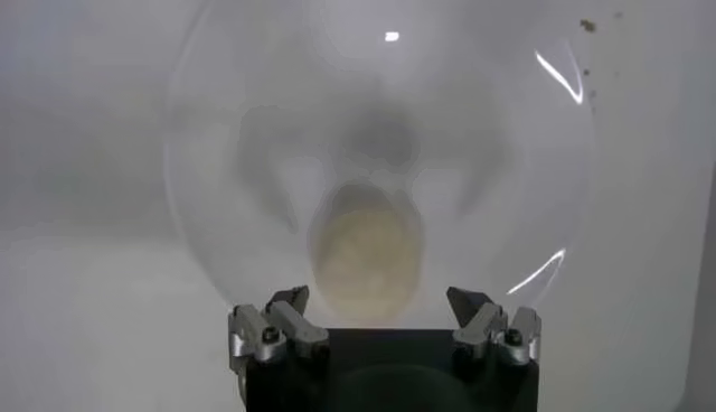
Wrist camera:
Depth reading at the spot at pixel (46, 99)? Answer: around 24.3 centimetres
Could you figure out which of the spot at pixel (298, 394) and the spot at pixel (173, 252) is farther away? Answer: the spot at pixel (173, 252)
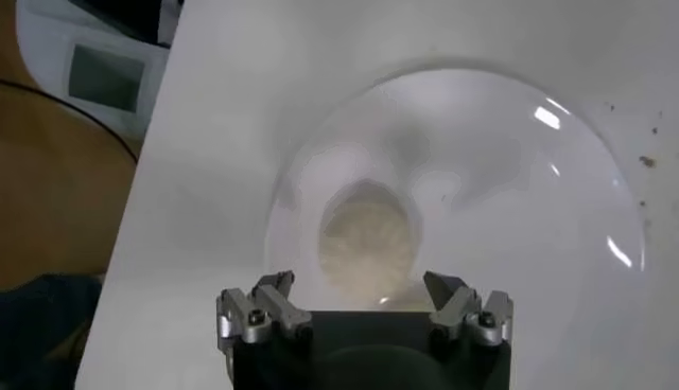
Depth reading at the spot at pixel (599, 266)? Answer: around 30.7 centimetres
Could you figure out which of the spot at pixel (152, 134) and the spot at pixel (109, 193) is farther away? Answer: the spot at pixel (109, 193)
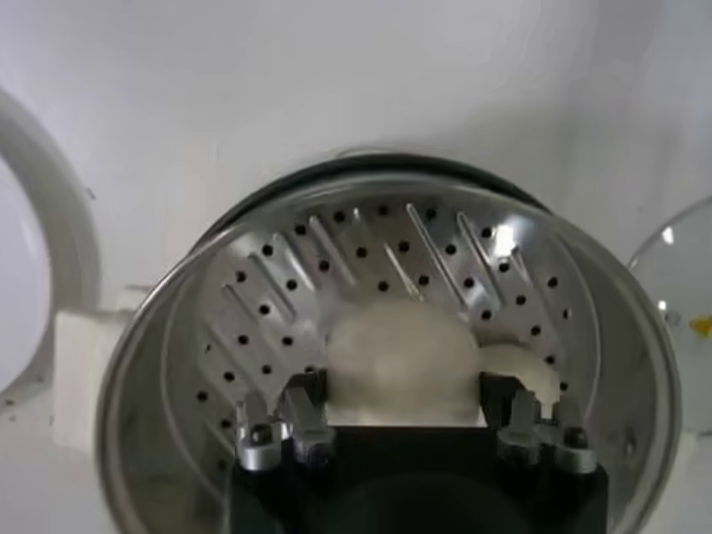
Depth reading at the spot at pixel (255, 376)? Answer: around 30.4 centimetres
Could you figure out which of the spot at pixel (168, 302) and the spot at pixel (148, 166) is farther away? Answer: the spot at pixel (148, 166)
